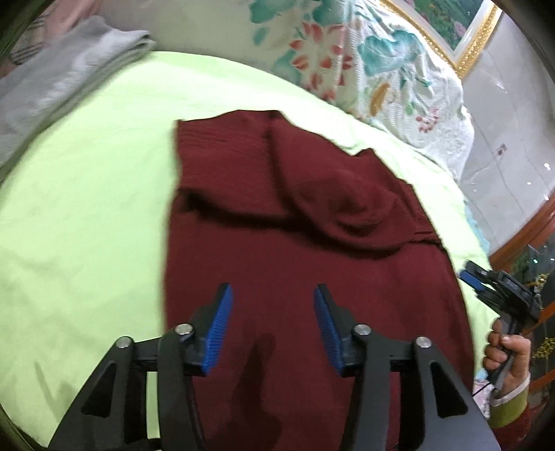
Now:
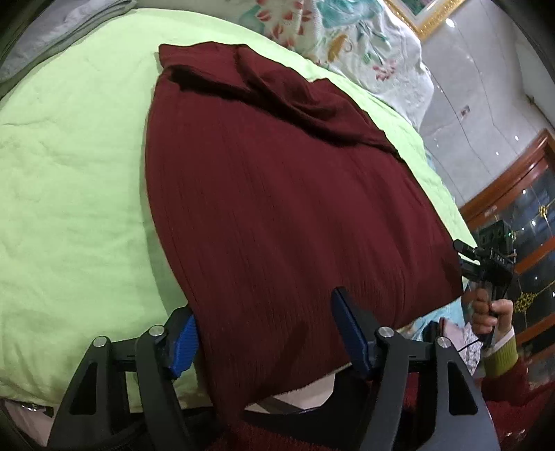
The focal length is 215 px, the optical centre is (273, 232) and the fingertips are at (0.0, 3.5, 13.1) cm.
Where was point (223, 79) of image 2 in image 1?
[252, 203]
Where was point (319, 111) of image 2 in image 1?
[366, 226]
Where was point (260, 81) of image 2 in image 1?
[298, 202]
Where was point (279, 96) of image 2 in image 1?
[321, 222]
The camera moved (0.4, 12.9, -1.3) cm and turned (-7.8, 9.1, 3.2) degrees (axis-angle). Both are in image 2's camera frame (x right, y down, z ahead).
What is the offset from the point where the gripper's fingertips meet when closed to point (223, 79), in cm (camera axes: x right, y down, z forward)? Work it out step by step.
Match in image 1: (252, 203)
Lens distortion: too large to triangulate
Depth by eye ≈ 20.4 cm
Right of the camera ≈ -5.9 cm
Down from the camera ≈ -18.3 cm
Offset = (right, down, depth) − fingertips = (-5.9, -18.3, 20.4) − (0.0, 3.5, 13.1) = (-5.9, -21.8, 7.3) cm
Between the fingers? no
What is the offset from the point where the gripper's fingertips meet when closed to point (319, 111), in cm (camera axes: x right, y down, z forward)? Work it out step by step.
Match in image 1: (366, 226)
Lens distortion: too large to triangulate
Depth by eye ≈ 27.8 cm
Right of the camera ≈ 6.9 cm
Down from the camera ≈ -17.9 cm
Offset = (right, down, depth) − fingertips = (6.9, -17.9, 27.8) − (0.0, 3.5, 13.1) = (6.9, -21.4, 14.7) cm
Between the fingers? no
